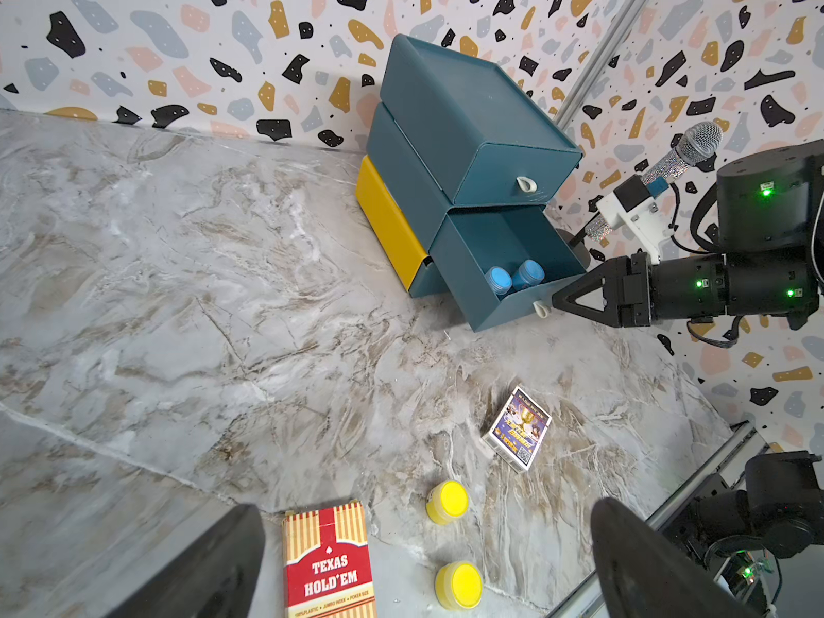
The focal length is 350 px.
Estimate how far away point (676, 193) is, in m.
0.688
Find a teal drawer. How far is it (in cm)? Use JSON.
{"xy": [484, 138], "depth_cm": 33.6}
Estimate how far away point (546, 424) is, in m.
0.445
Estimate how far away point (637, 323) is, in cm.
33.9
